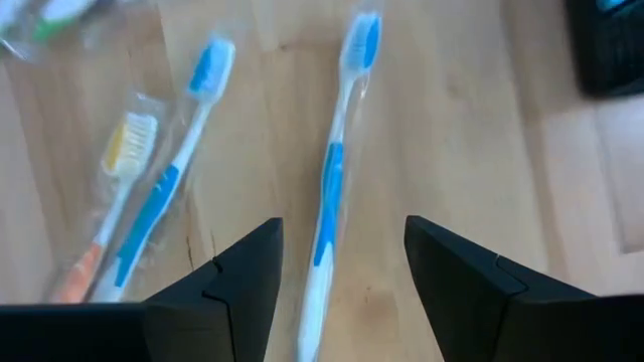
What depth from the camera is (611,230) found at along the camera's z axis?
182mm

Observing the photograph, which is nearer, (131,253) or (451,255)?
(451,255)

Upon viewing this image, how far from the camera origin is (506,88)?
0.17 meters

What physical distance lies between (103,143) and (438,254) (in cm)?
15.4

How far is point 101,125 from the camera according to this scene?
0.500 ft

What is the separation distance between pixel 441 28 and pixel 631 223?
15.4cm

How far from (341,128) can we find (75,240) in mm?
139

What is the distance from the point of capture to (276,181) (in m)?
0.16

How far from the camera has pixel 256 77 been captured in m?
0.16

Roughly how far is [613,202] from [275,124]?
7.52 inches

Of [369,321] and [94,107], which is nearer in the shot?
[94,107]

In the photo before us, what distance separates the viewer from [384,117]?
0.17 meters

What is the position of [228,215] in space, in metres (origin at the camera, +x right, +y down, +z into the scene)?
(-0.045, 0.018, 0.161)

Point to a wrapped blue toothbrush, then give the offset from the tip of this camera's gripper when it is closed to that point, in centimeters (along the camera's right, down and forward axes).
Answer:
(332,196), offset (-0.5, -1.0, 4.9)

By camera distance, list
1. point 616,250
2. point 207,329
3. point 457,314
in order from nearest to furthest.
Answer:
point 207,329 < point 457,314 < point 616,250

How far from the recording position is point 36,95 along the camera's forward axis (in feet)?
0.49

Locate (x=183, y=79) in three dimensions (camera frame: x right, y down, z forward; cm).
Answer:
(-6.5, -4.7, 15.5)

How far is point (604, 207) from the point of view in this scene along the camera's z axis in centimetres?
18.0
